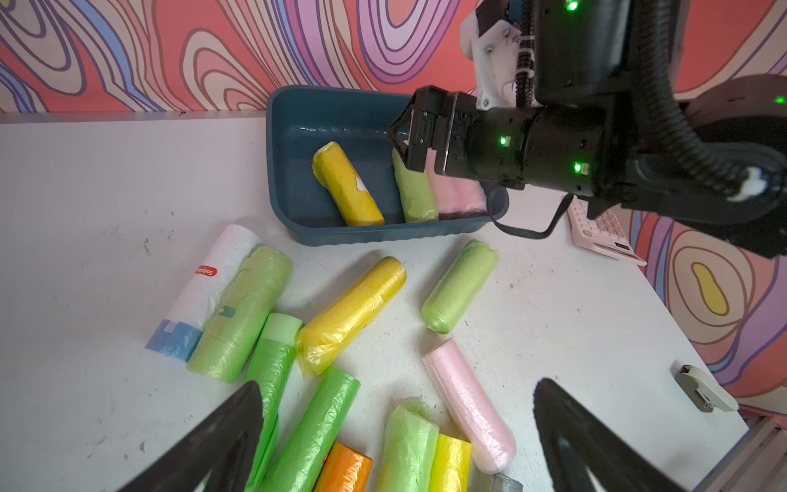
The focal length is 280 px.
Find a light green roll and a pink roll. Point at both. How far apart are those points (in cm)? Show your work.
Light green roll: pixel (233, 329), depth ≈ 27.9 cm
Pink roll: pixel (476, 417), depth ≈ 30.7 cm
Offset in the image plane ≈ 27.4 cm
Depth offset = 30.7 - 27.9 = 2.8 cm
Total distance = √(offset in the image plane² + depth offset²) = √(27.4² + 2.8²) = 27.5 cm
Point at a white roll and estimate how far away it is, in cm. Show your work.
Position in the image: (178, 332)
Opposite edges: (188, 282), (219, 302)
Apparent span = √((219 - 188)² + (302 - 282)²) = 37 px
True span ≈ 3.8 cm
Depth = focal length · true span / apparent span = 280 · 3.8 / 37 = 28.8 cm
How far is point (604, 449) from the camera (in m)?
0.06
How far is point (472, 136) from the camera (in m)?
0.24
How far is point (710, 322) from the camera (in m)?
0.52
